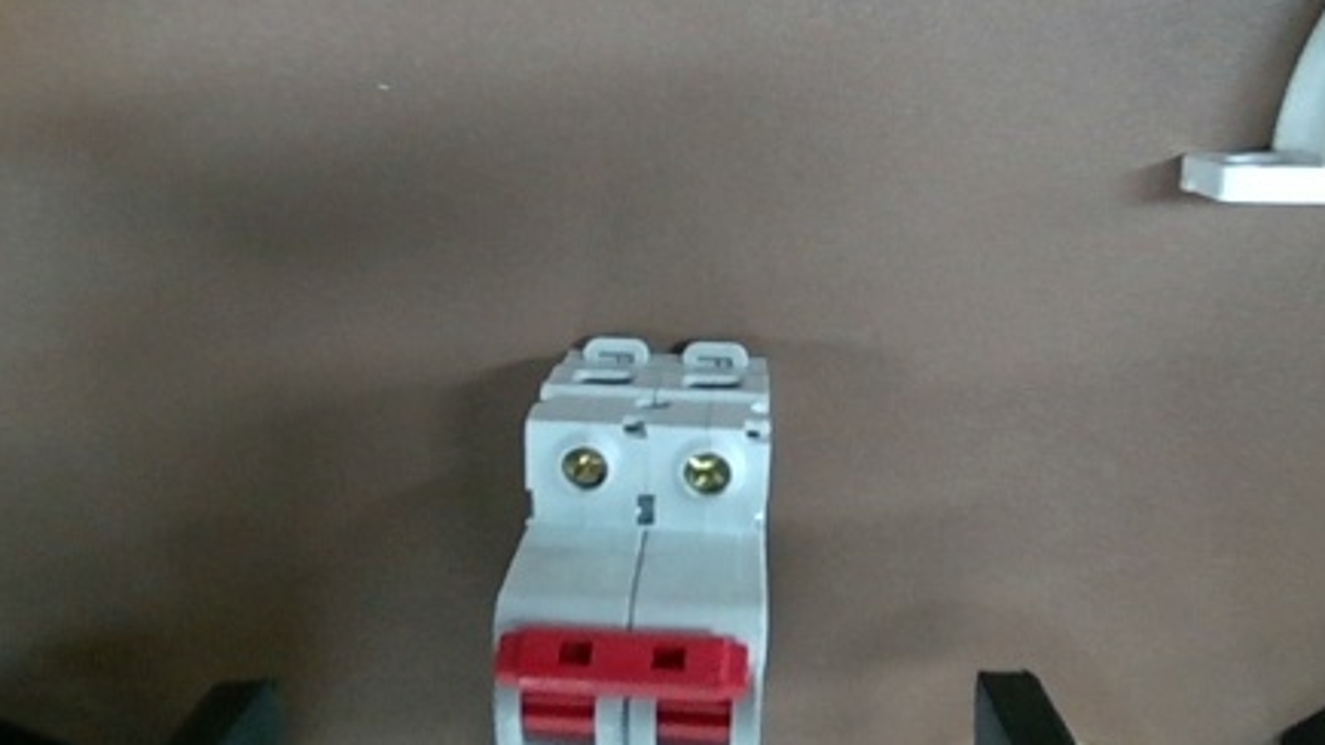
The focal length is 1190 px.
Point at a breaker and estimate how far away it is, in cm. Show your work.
Pixel: (633, 590)
Edges: (496, 614), (764, 622)
Size in pixels = sqrt((764 - 496)**2 + (622 - 614)**2) = 268 px
Real size ~ 3.5 cm
Distance from the camera = focal length * real size / size in pixels = 1190 * 3.5 / 268 = 15.5 cm
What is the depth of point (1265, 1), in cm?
19.2
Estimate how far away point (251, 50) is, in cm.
20.0
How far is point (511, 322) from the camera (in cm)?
21.0
